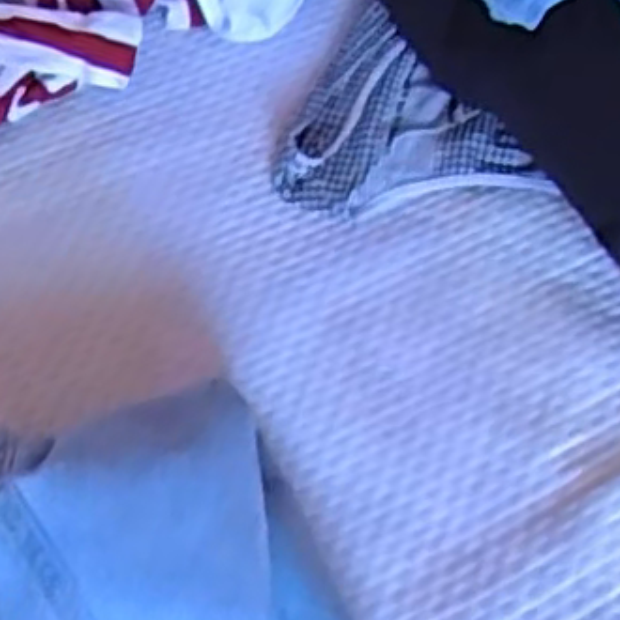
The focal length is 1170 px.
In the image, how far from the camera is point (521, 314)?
628 mm

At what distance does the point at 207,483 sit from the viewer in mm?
514

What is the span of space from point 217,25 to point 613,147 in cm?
25.9

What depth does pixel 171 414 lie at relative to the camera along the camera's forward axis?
55.2cm

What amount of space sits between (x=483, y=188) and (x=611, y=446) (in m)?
0.17

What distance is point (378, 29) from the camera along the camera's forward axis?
2.333 ft

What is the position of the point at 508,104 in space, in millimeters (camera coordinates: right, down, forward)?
(117, -121, 679)

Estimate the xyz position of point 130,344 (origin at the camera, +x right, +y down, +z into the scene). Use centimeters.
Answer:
(-9.3, 1.7, 63.6)

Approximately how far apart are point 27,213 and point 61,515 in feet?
0.76

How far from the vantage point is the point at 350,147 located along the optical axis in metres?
0.67

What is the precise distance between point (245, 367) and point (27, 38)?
24.1cm

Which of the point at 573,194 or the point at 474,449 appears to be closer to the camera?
the point at 474,449

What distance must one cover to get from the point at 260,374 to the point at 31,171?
7.60 inches

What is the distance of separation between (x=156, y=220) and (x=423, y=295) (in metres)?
0.16

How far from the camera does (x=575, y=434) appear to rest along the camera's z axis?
23.29 inches

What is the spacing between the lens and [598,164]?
653 mm

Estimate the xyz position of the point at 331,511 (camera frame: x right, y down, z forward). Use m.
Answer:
(0.011, 0.097, 0.586)

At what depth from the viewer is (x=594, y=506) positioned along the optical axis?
57.0cm

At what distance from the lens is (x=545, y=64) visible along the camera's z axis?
658mm
